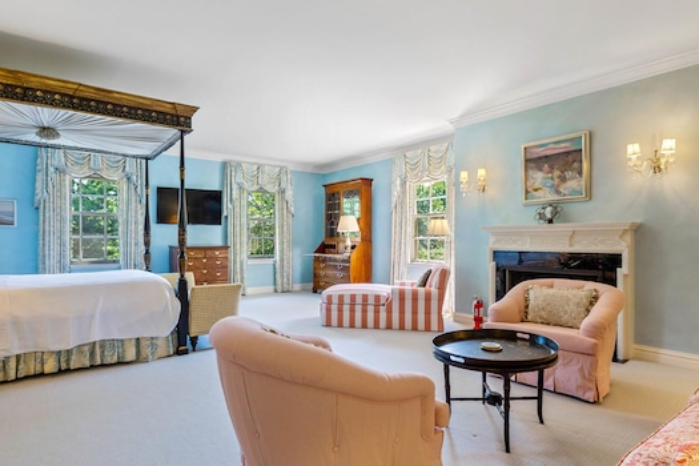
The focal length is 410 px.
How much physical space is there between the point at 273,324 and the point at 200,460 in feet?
11.7

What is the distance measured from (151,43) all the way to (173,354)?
2.93m

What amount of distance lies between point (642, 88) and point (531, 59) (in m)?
1.22

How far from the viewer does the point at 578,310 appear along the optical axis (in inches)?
133

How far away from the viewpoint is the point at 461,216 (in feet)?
18.9

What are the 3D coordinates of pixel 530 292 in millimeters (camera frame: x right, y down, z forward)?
(1598, 532, 3718)

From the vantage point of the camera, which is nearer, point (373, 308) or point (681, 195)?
point (681, 195)

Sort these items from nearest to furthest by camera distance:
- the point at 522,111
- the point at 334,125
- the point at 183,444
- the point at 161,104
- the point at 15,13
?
the point at 183,444
the point at 15,13
the point at 161,104
the point at 522,111
the point at 334,125

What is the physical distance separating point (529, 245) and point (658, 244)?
45.6 inches

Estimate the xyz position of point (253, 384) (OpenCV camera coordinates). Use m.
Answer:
(-0.36, 0.57, 1.48)

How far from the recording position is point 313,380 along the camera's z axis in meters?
1.38

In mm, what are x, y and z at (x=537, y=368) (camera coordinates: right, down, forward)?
(1023, 744, 2284)

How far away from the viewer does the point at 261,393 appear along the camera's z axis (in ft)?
4.82

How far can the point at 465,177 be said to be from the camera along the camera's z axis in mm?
5610

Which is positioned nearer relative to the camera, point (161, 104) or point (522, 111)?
point (161, 104)

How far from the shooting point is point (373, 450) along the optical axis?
156 cm

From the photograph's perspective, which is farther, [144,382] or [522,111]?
[522,111]

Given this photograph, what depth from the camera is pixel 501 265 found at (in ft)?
16.9

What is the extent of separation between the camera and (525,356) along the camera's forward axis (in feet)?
8.03

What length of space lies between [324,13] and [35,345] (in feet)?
11.6

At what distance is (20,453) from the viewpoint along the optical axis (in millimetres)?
2082

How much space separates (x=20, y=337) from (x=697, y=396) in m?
4.49

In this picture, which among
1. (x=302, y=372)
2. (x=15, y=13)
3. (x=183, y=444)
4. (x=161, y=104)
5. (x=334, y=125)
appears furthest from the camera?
(x=334, y=125)
